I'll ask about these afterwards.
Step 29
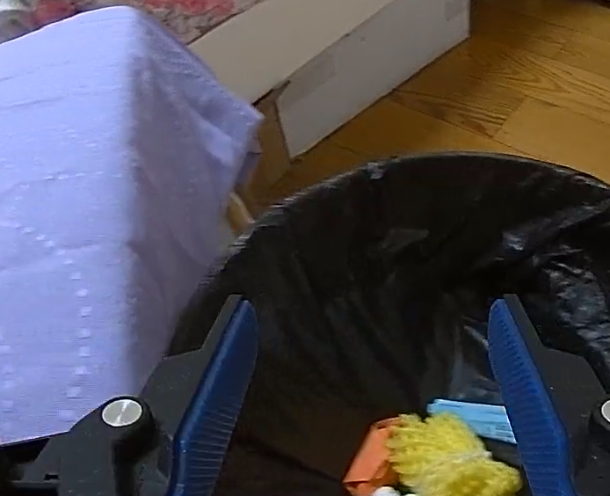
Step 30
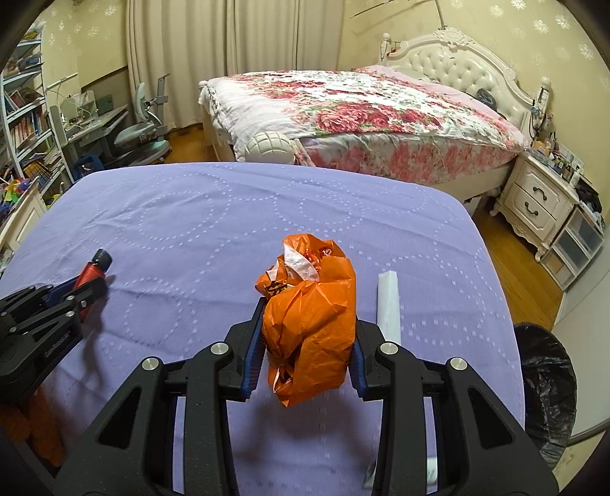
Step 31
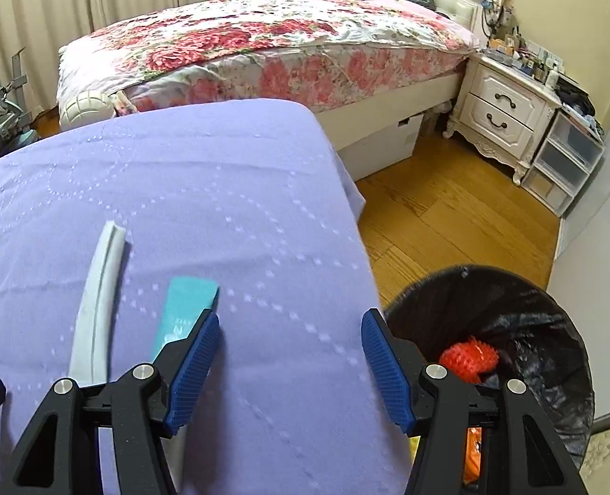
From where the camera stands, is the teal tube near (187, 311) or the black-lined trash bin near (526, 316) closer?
the teal tube

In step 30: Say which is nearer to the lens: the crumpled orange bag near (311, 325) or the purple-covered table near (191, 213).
the crumpled orange bag

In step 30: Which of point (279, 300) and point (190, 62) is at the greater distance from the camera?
point (190, 62)

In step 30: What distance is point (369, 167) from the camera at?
roughly 548 millimetres

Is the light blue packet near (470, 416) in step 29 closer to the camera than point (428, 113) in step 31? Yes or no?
yes

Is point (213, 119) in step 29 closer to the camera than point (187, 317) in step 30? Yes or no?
no

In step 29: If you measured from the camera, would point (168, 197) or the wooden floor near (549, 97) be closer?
point (168, 197)

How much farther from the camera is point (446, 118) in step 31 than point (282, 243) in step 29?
1132 millimetres

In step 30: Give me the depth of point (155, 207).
roughly 248 millimetres

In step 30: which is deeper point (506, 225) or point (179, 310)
point (506, 225)

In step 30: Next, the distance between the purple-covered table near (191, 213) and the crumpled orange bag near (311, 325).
roughly 212 millimetres

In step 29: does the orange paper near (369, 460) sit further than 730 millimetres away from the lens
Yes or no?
no

